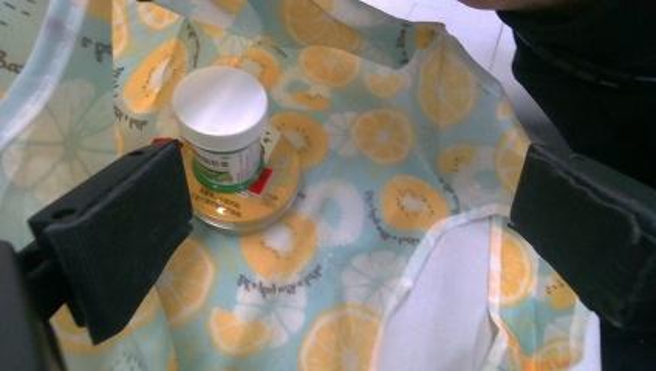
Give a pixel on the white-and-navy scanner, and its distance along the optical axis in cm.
white-and-navy scanner not visible
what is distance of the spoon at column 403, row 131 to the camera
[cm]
not found
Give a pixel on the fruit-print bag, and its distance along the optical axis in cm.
column 387, row 139, 25.0 centimetres
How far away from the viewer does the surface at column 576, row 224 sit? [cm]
6.8 centimetres
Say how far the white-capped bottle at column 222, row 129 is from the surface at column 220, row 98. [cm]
1.7 centimetres
